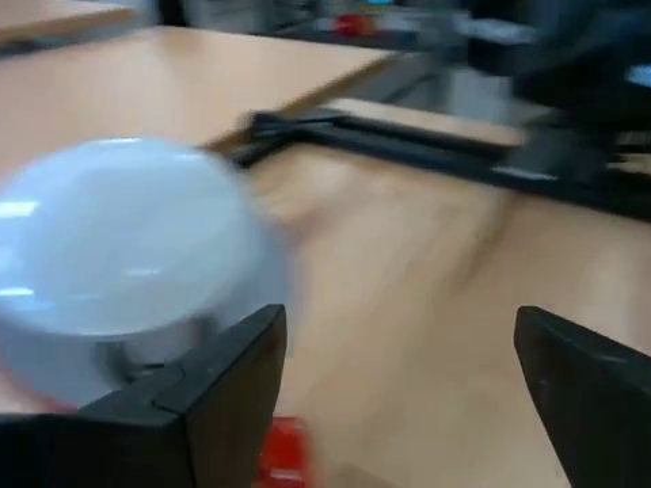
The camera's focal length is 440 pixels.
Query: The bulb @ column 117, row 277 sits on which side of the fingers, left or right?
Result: left
